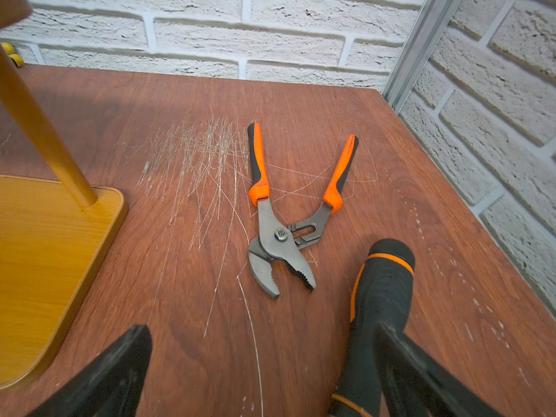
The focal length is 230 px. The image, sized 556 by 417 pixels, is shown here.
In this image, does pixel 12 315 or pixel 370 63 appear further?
pixel 370 63

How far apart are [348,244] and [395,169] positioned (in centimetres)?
14.1

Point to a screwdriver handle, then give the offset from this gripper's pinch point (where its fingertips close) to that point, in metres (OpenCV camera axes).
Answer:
(381, 285), offset (0.074, -0.001, 0.065)

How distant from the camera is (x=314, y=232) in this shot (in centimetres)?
20.1

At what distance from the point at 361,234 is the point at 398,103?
0.27 metres

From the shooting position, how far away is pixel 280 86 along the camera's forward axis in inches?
14.64

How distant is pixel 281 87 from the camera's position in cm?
37.0

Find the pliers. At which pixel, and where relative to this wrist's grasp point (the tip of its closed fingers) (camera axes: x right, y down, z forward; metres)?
(276, 234), offset (0.004, -0.030, 0.091)

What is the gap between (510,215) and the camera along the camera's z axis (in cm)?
26.1

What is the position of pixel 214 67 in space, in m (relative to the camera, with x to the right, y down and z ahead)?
(-0.104, -0.215, 0.373)

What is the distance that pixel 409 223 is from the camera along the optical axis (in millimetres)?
244

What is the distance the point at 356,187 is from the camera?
259 millimetres

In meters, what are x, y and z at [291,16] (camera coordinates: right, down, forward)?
(0.019, -0.266, 0.345)

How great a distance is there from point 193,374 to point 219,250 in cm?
7.7

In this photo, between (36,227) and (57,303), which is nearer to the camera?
(57,303)

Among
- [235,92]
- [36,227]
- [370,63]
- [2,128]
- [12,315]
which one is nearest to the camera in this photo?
[12,315]

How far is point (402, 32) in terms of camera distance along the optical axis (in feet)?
1.28

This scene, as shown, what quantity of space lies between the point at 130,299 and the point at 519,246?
1.176 ft

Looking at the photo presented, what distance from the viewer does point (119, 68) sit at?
1.132 ft
